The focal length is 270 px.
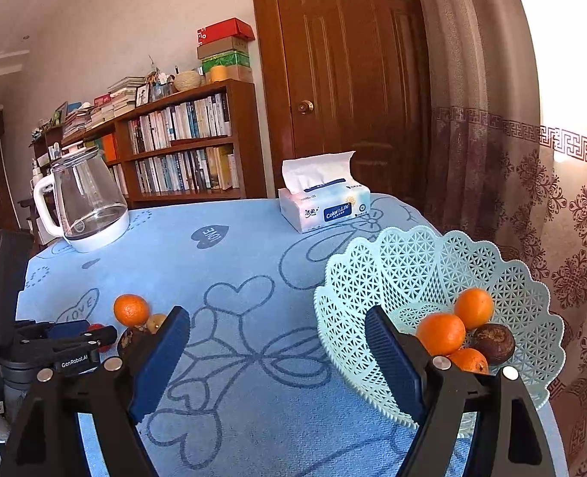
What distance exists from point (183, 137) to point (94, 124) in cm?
75.6

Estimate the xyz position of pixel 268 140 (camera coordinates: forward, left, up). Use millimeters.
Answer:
(1280, 124, 497)

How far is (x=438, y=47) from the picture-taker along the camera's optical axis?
0.642 metres

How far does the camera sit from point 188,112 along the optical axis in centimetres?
113.3

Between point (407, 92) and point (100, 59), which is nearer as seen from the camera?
point (407, 92)

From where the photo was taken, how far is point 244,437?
13.8cm

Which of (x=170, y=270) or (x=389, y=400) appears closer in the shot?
(x=389, y=400)

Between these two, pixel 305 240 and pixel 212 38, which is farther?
pixel 212 38

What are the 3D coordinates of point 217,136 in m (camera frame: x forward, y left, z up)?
(1.151, 0.352, 0.487)

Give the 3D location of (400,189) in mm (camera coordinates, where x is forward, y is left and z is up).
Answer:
(1193, -520, 233)

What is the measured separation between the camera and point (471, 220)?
0.728 meters

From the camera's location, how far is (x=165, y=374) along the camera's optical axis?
81 millimetres

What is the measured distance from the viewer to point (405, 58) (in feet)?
3.006

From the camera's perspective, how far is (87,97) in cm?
134.2

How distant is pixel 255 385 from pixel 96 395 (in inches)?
5.75

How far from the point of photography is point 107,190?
15.81 inches

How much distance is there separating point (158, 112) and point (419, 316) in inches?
57.77

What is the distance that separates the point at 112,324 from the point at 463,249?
389 mm

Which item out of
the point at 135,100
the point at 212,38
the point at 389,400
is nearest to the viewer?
the point at 389,400

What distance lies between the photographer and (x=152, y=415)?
0.147 meters

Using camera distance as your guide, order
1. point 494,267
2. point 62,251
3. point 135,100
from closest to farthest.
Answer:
point 494,267
point 62,251
point 135,100

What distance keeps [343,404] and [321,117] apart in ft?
4.004

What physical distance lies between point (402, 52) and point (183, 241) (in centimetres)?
119.8
